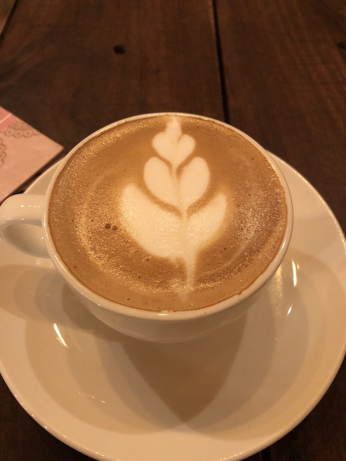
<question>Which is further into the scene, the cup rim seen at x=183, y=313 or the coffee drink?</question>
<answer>the coffee drink</answer>
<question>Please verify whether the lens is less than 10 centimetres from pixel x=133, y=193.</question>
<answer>no</answer>
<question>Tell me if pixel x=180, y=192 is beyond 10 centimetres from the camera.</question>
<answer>yes</answer>
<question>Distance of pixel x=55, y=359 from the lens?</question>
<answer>22 centimetres</answer>
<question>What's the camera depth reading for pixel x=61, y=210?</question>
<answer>21 centimetres</answer>
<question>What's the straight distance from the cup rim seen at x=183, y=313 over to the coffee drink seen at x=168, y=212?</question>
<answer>5 centimetres</answer>
